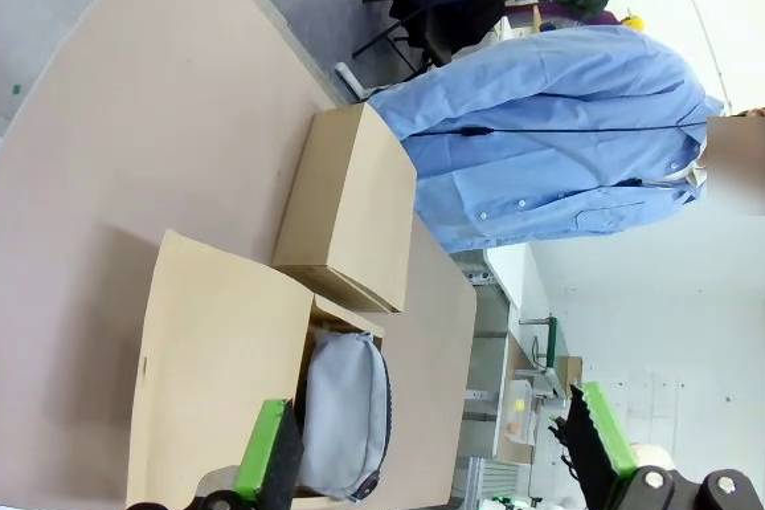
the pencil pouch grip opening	10.6 cm
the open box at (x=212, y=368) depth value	39.3 cm
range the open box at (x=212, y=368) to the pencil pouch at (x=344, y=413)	22.6 cm
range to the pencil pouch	58.0 cm
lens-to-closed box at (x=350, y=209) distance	58.6 cm
